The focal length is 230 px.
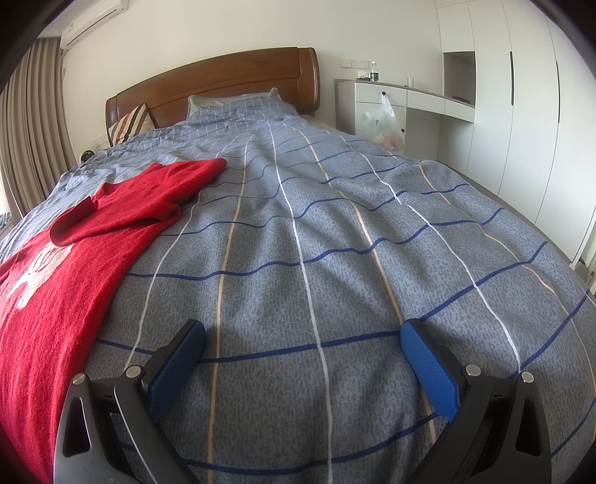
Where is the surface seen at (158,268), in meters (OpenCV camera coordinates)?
(-0.091, 0.008, 0.126)

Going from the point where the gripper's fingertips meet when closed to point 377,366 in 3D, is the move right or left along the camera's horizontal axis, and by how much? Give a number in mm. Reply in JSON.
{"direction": "right", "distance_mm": 29}

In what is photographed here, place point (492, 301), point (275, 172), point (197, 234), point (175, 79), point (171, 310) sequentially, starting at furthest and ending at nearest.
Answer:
point (175, 79) > point (275, 172) > point (197, 234) > point (171, 310) > point (492, 301)

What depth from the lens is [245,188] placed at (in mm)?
226

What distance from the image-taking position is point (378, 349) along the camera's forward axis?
85 mm

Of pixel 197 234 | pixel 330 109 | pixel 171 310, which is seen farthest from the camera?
pixel 330 109

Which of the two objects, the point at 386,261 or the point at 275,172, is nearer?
the point at 386,261

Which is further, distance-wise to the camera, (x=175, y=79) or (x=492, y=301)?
(x=175, y=79)

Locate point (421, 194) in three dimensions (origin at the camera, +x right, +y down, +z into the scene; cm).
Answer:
(9.9, -5.0, 16.5)

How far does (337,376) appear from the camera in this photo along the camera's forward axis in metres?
0.077

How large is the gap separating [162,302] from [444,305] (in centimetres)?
14.2

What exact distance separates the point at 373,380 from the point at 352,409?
14 mm

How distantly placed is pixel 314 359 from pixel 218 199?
0.560 feet

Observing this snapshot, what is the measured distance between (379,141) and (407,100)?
0.412 m

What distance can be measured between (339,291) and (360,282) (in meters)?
0.011

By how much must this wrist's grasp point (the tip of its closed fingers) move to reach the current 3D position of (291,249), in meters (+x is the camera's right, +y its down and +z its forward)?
(-0.007, -0.040, 0.006)

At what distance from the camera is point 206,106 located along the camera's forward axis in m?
1.191

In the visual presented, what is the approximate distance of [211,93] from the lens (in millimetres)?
1250

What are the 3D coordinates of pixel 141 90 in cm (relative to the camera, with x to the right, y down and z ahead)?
(-125.7, -129.9, 110.0)

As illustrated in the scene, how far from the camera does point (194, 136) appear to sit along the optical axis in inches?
33.78

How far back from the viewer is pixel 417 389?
0.068 meters

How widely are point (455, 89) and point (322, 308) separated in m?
2.615

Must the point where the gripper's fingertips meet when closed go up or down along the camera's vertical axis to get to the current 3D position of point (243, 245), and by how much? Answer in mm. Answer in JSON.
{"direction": "up", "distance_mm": 43}

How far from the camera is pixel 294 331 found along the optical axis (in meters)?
0.094

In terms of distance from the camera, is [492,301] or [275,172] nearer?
[492,301]

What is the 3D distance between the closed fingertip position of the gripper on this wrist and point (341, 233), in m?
0.055

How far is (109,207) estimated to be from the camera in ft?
0.692
